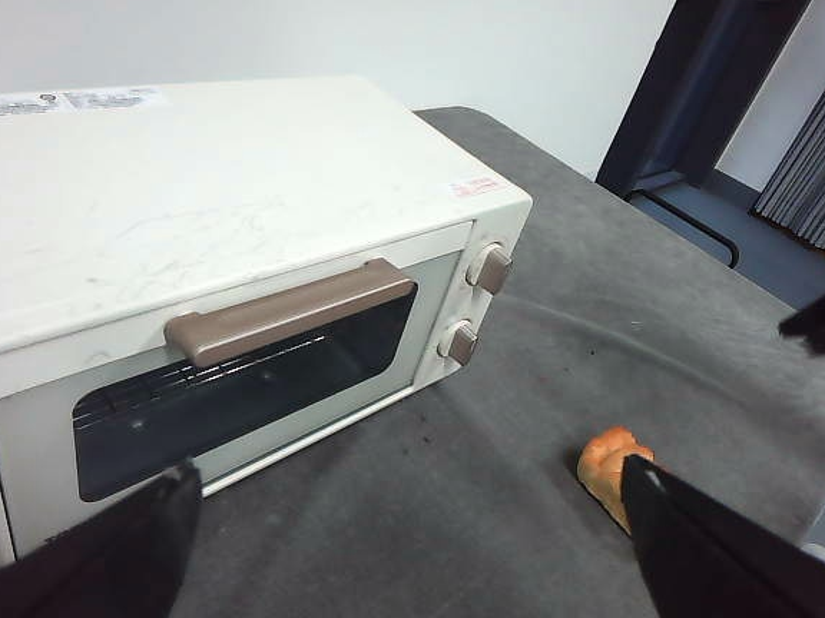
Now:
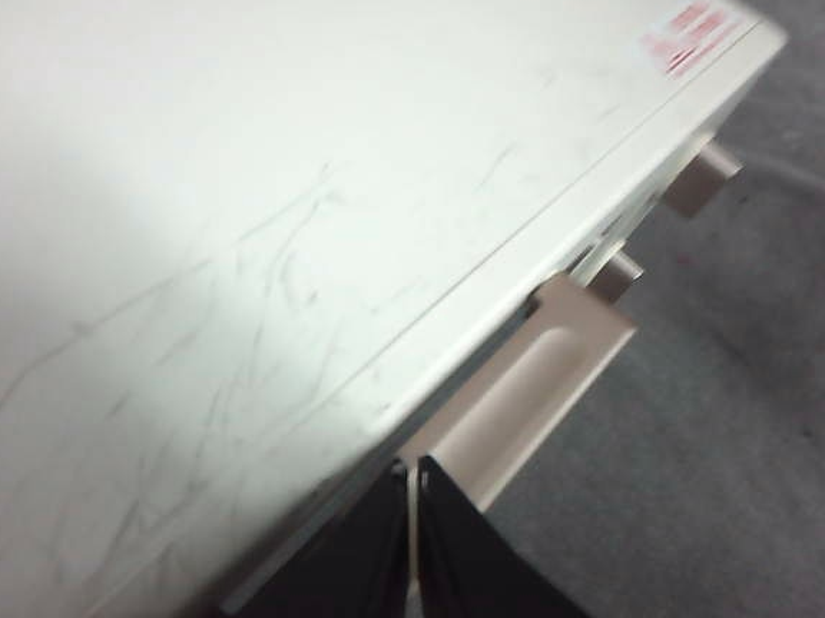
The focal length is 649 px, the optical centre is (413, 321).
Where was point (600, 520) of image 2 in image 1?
[446, 512]
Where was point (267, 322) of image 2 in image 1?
[238, 229]
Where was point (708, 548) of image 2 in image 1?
[523, 544]
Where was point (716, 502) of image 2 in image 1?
[535, 519]
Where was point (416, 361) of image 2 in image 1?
[298, 252]
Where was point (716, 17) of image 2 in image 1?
[494, 183]
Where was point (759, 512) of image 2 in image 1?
[567, 532]
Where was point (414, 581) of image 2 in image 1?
on the gripper
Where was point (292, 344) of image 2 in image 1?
[247, 236]
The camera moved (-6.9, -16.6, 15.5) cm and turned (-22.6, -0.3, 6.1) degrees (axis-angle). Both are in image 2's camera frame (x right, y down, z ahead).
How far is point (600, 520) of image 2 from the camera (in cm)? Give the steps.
Same point in image 1: (446, 512)
Lens distortion: small
Corrected for the turn = (446, 512) rotated by (22.6, 0.3, -6.1) degrees = (454, 246)
Disparity in y = 246 - 520 = -274 px
Pixels from centre = 246 - 321 = -75 px
Depth = (focal length * move down - pixels from centre * move ahead) / disparity = (649 * (-16.6) - (-75) * 15.5) / (-274) = (-10773.4 - (-1162.5)) / (-274) = -9610.9 / (-274) = 35.1 cm
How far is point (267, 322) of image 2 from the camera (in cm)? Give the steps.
Same point in image 1: (238, 229)
Lens distortion: small
Corrected for the turn = (238, 229) rotated by (22.6, 0.3, -6.1) degrees = (192, -39)
Disparity in y = -39 - 322 = -361 px
Pixels from centre = -39 - 321 = -360 px
Depth = (focal length * move down - pixels from centre * move ahead) / disparity = (649 * (-16.6) - (-360) * 15.5) / (-361) = (-10773.4 - (-5580)) / (-361) = -5193.4 / (-361) = 14.4 cm
